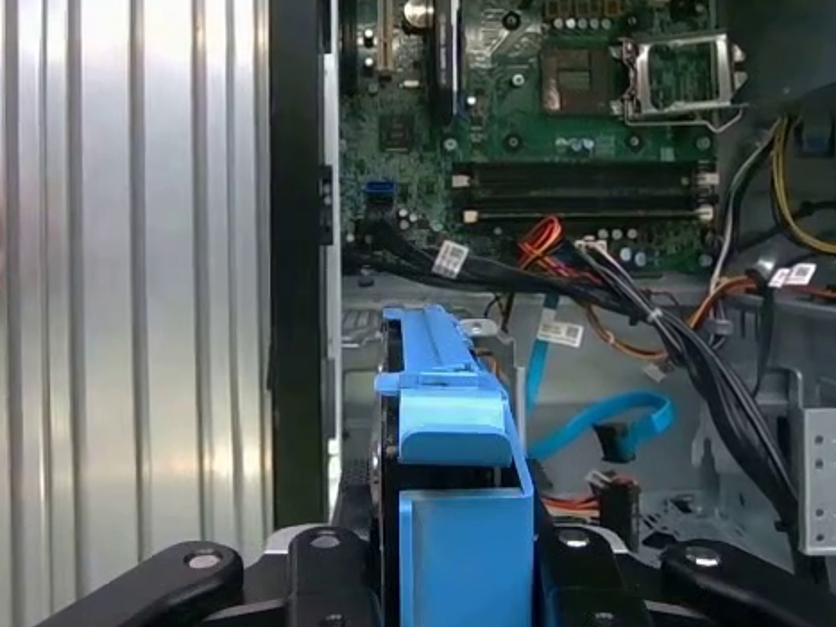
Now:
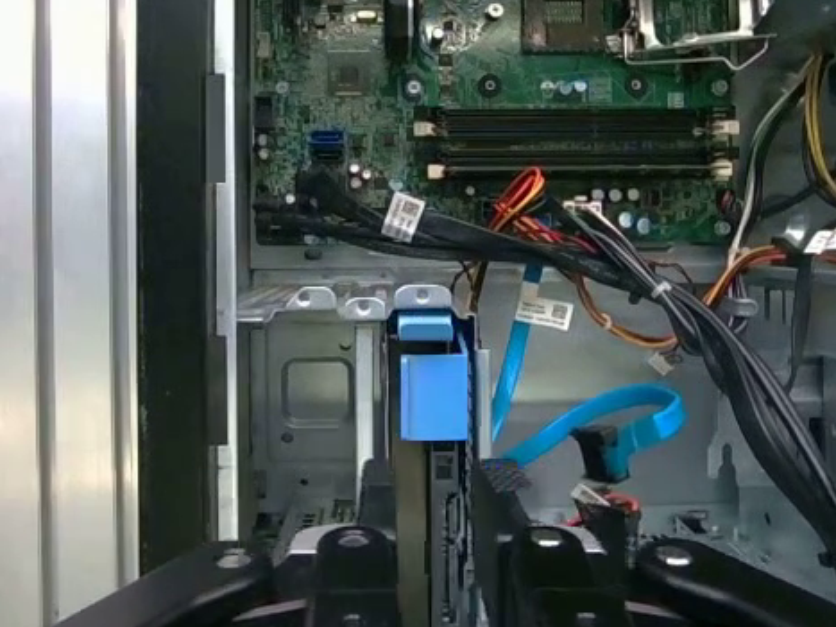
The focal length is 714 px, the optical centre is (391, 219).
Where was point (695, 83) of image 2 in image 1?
[683, 139]
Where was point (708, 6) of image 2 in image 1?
[694, 75]
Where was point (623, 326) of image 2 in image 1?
[624, 342]
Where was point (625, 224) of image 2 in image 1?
[625, 258]
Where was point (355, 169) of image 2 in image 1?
[403, 213]
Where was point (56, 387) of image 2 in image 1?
[149, 394]
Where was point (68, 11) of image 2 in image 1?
[159, 78]
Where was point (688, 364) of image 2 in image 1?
[676, 373]
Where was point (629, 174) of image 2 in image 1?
[628, 218]
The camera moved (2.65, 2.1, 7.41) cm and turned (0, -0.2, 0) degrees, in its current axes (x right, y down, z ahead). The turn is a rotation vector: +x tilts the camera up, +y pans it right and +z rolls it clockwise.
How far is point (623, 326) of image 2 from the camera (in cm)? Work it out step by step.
Same point in image 1: (624, 342)
Lens distortion: small
Without the rotation = (624, 342) rotated by (0, 0.2, 0) degrees = (627, 342)
Shift in y = 342 - 326 = 16 px
Pixels from centre = 342 - 219 = 123 px
Depth = (focal length × move down - pixels from centre × move ahead) / shift = (714 × 2.1 - 123 × 7.41) / 16 = (1499.4 - 911.43) / 16 = 587.97 / 16 = 36.7 cm
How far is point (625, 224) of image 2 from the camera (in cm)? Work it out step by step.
Same point in image 1: (625, 258)
Lens distortion: small
Without the rotation = (625, 258) rotated by (0, 0.2, 0) degrees = (628, 258)
Shift in y = 258 - 224 = 34 px
Pixels from centre = 258 - 219 = 39 px
Depth = (focal length × move down - pixels from centre × move ahead) / shift = (714 × 2.1 - 39 × 7.41) / 34 = (1499.4 - 288.99) / 34 = 1210.41 / 34 = 35.6 cm
